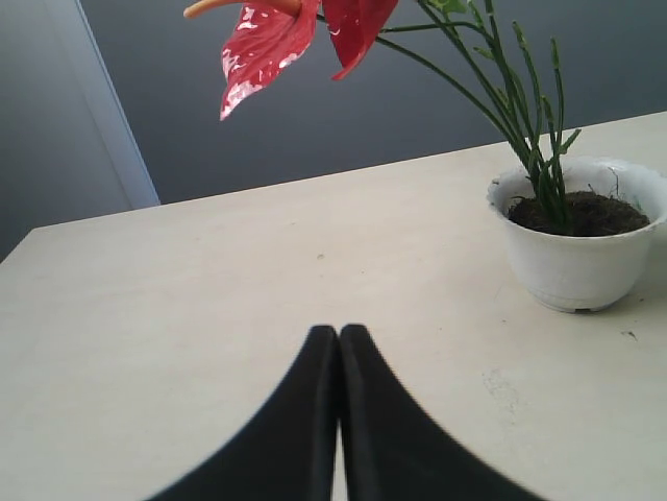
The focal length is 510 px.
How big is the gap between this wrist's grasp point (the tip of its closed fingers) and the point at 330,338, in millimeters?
14

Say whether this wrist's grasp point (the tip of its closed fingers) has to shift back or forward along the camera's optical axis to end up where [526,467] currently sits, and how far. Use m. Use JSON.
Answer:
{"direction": "forward", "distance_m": 0.183}

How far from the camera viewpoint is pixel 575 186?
456mm

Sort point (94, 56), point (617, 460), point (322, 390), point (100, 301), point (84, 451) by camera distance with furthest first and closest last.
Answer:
point (94, 56), point (100, 301), point (84, 451), point (617, 460), point (322, 390)

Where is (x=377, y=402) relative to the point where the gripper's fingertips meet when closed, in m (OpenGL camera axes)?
(0.006, 0.004, 0.037)

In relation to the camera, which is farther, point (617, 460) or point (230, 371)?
point (230, 371)

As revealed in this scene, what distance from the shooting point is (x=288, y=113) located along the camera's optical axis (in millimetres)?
1046

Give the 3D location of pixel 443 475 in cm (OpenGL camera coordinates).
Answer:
(1.3, -3.0, -6.2)

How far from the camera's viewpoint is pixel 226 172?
1.102 metres

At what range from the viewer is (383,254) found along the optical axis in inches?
20.76

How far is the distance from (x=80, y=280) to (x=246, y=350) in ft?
0.889

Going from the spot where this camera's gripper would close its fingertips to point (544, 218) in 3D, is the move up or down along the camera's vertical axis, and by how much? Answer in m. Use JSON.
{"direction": "up", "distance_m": 0.039}

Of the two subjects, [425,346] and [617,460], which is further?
[425,346]

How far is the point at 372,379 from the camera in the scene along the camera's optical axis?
90mm

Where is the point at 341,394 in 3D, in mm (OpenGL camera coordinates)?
(2, -31, -96)

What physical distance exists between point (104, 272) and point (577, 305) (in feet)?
1.622

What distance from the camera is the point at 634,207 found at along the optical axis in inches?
16.51

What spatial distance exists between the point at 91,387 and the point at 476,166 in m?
0.504

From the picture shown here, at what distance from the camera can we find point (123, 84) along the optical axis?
102.0cm

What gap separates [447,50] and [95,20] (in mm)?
663

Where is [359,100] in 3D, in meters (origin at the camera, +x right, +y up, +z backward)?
(0.056, 0.256, -1.040)

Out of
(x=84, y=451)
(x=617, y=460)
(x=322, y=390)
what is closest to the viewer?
(x=322, y=390)

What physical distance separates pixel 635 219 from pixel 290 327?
0.294m

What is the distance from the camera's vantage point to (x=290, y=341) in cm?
43.4

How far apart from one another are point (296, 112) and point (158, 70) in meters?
0.276

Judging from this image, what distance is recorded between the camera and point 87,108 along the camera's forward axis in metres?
1.029

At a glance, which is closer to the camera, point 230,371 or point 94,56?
point 230,371
